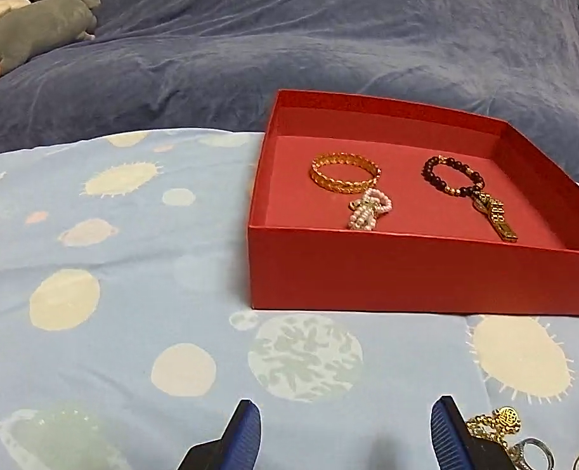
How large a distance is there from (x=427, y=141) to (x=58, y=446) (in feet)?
1.31

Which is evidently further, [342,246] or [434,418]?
[342,246]

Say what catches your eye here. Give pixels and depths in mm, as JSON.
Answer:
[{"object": "red box", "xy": [441, 273], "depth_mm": 181}]

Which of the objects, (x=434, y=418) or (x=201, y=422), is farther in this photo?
(x=201, y=422)

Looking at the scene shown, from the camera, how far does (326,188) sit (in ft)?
1.00

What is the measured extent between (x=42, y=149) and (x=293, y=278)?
357 millimetres

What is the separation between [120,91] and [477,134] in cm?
70.5

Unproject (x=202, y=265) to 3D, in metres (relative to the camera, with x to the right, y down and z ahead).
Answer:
(-0.050, 0.016, 0.222)

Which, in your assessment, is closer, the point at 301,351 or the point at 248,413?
the point at 248,413

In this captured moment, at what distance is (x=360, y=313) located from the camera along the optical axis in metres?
0.20

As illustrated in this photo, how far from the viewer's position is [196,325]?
185mm

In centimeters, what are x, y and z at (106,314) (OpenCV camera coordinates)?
(-9.7, 3.7, 18.7)

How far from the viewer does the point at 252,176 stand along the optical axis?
0.32 m

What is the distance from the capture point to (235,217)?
26.4 cm

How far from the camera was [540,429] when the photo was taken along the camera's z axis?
13.9 centimetres

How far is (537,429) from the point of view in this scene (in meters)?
0.14

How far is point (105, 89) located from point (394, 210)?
73.8cm

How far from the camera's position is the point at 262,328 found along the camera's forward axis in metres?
0.19
